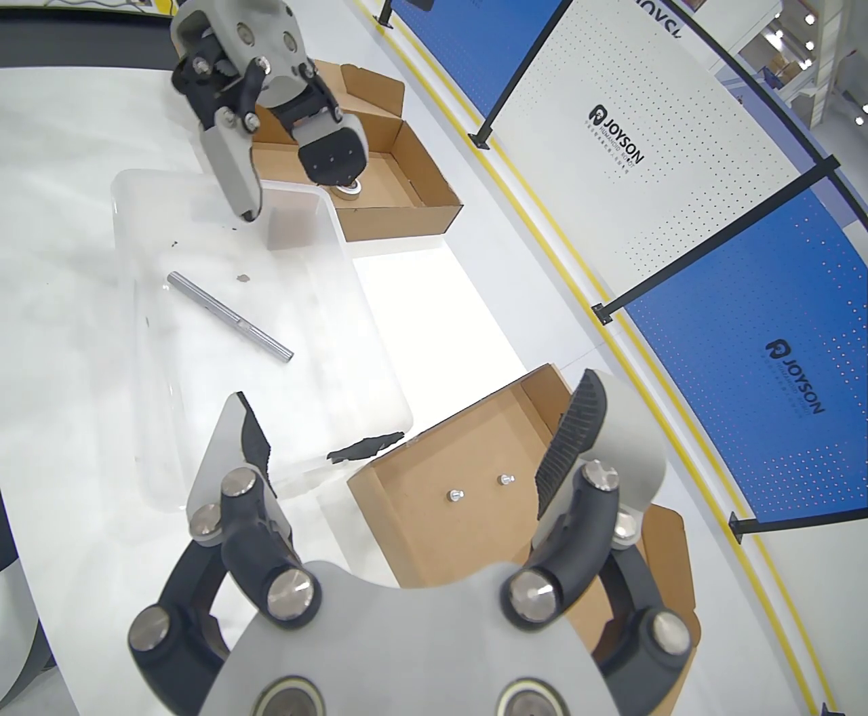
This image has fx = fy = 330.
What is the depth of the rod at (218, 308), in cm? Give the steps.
Physical size: about 15.4 cm
Edge pixels: (168, 274), (290, 359)
Size in the image = sqrt((290 - 168)^2 + (359 - 274)^2) = 149 px
Distance = focal length * physical size / size in the image = 330 * 15.4 / 149 = 34.1 cm
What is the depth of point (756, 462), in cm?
144.7
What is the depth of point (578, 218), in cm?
184.2
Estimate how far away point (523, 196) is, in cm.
199.8
